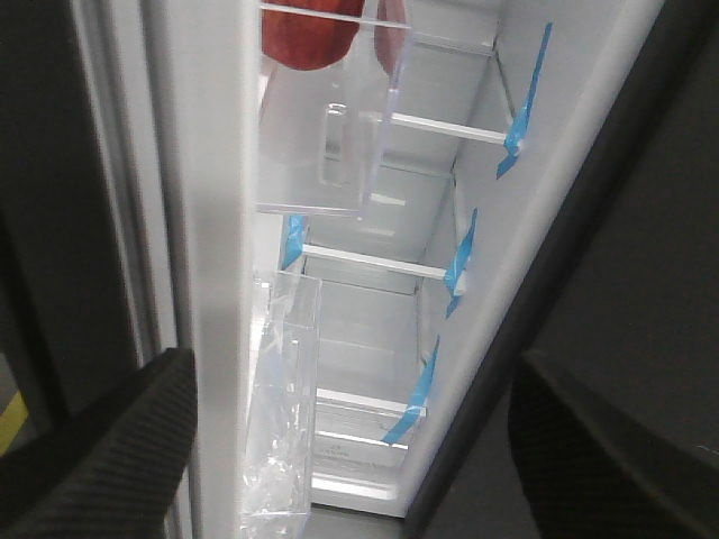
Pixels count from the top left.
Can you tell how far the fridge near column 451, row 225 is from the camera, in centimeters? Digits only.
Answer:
104.8
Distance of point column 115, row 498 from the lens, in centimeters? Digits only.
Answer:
8.4
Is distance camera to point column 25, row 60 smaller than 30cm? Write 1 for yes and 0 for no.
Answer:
1
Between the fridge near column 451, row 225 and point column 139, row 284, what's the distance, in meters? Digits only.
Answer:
0.902
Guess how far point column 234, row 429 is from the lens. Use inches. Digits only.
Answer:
9.4
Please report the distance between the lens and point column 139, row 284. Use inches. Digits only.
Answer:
7.2
